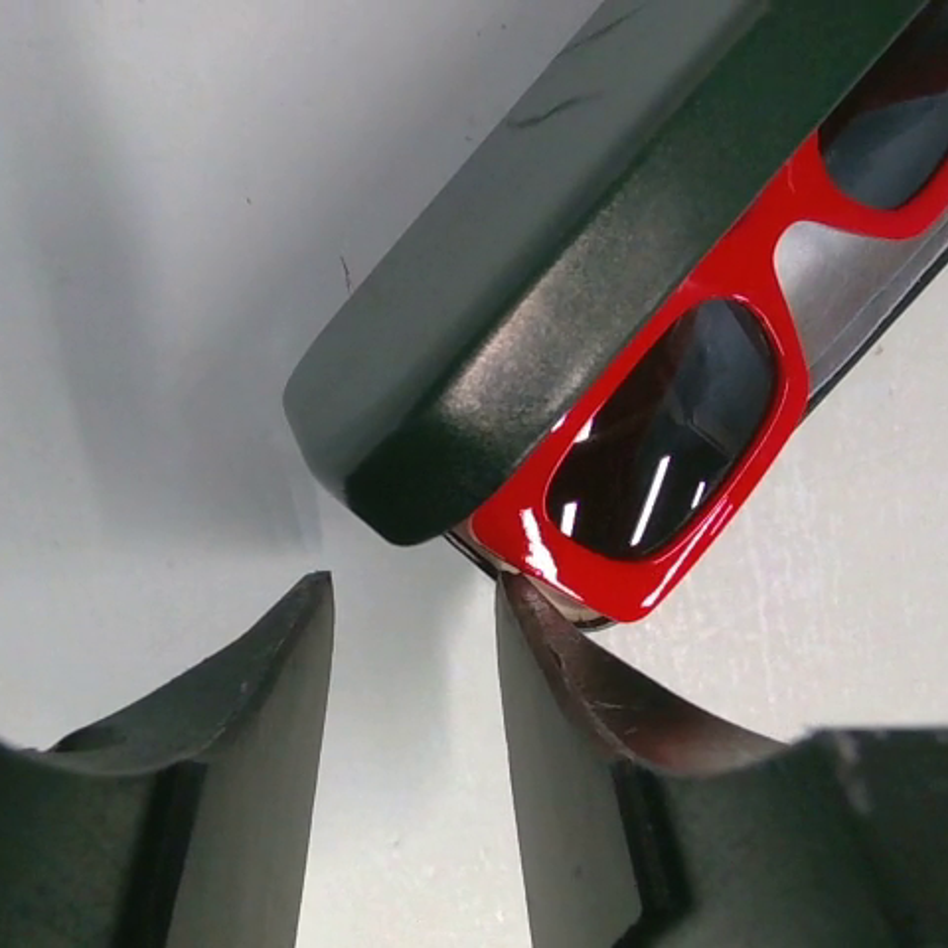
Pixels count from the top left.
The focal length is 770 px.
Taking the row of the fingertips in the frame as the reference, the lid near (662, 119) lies above it.
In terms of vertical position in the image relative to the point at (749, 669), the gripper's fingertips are further up.
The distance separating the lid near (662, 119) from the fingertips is 3.7in.
